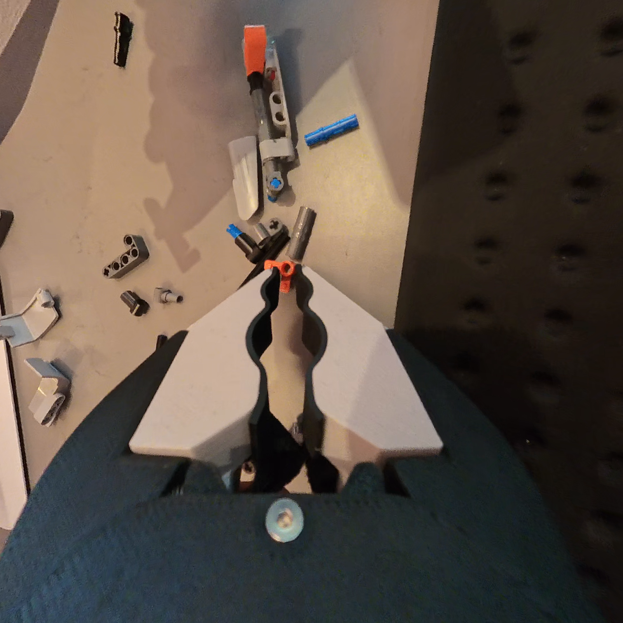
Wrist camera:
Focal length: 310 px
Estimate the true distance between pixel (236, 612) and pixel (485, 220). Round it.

Around 12 centimetres.

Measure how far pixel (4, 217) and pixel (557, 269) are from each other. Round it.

Straight line: 31 centimetres.

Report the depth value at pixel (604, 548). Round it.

11 centimetres, roughly.

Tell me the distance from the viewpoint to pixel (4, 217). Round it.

20 centimetres or so.

